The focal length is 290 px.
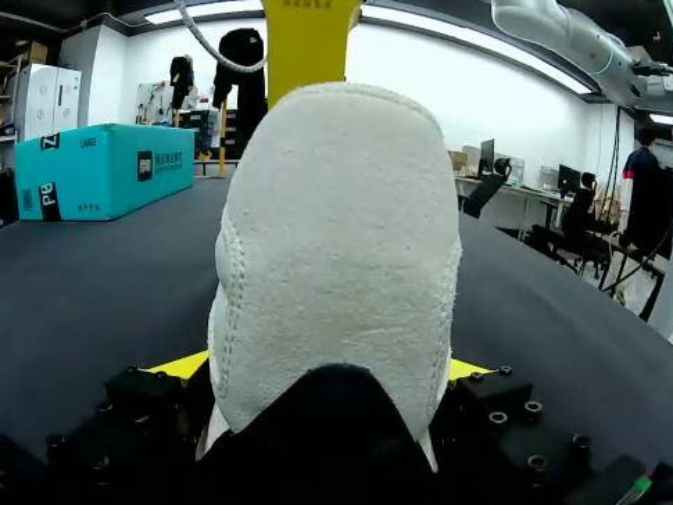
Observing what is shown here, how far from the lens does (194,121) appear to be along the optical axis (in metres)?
2.42

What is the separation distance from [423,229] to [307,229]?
26mm

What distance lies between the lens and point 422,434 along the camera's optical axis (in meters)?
0.07

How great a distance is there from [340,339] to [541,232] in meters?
3.31

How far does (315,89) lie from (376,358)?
64mm

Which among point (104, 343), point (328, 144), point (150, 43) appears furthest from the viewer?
point (150, 43)

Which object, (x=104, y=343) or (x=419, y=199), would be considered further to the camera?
(x=104, y=343)

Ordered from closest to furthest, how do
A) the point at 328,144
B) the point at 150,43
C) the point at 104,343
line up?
1. the point at 328,144
2. the point at 104,343
3. the point at 150,43

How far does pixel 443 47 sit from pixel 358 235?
12.900 ft

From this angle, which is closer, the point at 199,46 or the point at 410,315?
the point at 410,315

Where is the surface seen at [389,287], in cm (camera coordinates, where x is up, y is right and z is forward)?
(-0.8, 1.2, 6.4)

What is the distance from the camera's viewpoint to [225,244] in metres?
0.07

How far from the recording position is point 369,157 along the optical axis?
61 mm

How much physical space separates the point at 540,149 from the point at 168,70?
5.08 m

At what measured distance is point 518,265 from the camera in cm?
32.8

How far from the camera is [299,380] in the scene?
0.06m

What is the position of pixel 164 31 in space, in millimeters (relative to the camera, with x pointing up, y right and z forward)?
(2762, -2106, 2387)

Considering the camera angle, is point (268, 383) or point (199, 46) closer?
point (268, 383)

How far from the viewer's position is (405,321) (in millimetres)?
65

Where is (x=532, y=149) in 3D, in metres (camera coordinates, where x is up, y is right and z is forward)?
(1.429, 2.800, 3.294)

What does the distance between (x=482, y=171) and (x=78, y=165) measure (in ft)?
11.54

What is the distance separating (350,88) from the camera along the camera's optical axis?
0.06 meters

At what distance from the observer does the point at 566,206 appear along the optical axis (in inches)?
120.79
